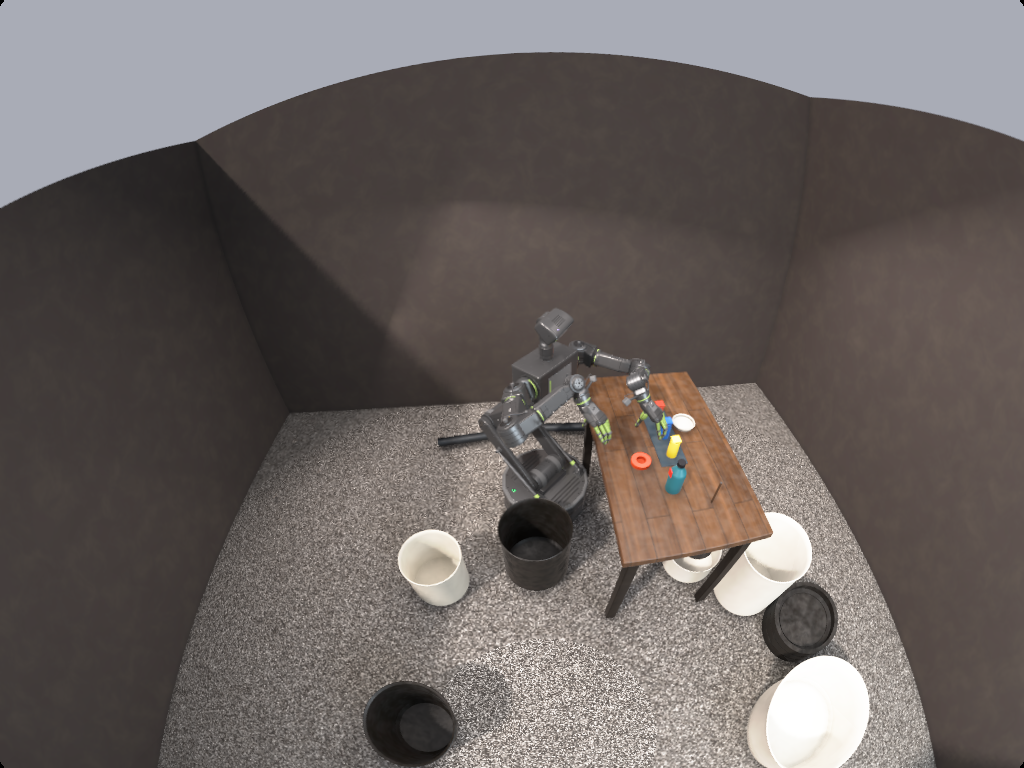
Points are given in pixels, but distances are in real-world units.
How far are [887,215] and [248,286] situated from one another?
448.3cm

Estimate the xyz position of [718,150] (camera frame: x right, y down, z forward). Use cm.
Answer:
(138.5, -156.6, 198.1)

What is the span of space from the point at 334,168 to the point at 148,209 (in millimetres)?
1311

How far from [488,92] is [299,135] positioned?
4.115ft

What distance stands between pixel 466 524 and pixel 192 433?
199.7 cm

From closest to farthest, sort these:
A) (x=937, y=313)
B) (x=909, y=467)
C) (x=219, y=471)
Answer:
(x=937, y=313)
(x=909, y=467)
(x=219, y=471)

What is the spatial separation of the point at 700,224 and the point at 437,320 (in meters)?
2.033

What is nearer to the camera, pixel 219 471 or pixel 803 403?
pixel 219 471

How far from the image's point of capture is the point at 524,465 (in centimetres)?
233.1

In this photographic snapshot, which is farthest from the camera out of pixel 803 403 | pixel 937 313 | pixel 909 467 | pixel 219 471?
pixel 803 403

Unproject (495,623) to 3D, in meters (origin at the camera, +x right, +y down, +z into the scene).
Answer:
(-0.087, 1.264, 1.754)

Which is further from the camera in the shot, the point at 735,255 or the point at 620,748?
the point at 735,255

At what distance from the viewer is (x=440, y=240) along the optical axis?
239.6cm

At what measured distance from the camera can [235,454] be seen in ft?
7.938

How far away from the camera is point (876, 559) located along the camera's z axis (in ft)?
4.905

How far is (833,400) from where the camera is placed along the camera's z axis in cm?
208.6

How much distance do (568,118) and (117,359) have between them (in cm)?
301.7

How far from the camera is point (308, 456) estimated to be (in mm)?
2815

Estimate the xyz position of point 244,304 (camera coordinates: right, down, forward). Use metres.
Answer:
(-2.199, -0.654, 2.578)

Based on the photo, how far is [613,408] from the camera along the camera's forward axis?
1899 millimetres

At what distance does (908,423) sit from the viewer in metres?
1.367

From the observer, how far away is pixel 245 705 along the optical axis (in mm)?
1216
